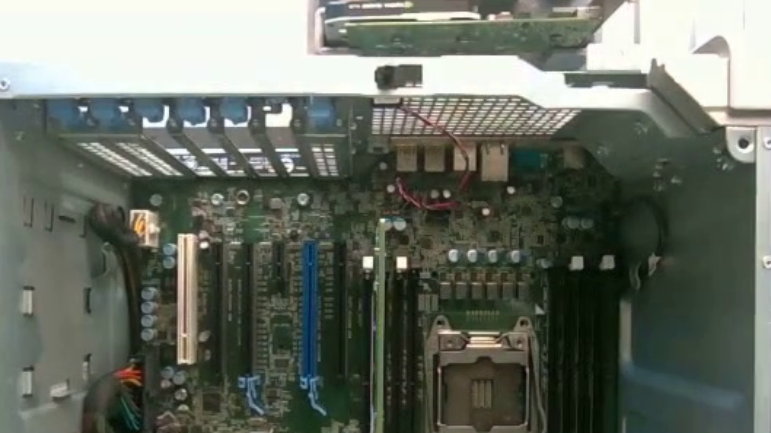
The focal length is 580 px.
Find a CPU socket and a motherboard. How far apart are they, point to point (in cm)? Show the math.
CPU socket: pixel (484, 407), depth: about 38.5 cm
Motherboard: pixel (312, 276), depth: about 38.2 cm
Gap across the image: about 14.5 cm
Depth gap = 38.5 - 38.2 = 0.3 cm
Distance = sqrt(gap across the image^2 + depth gap^2) = sqrt(14.5^2 + 0.3^2) = 14.5 cm
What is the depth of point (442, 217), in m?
0.39
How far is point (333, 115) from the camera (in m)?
0.28
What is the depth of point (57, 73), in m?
0.24
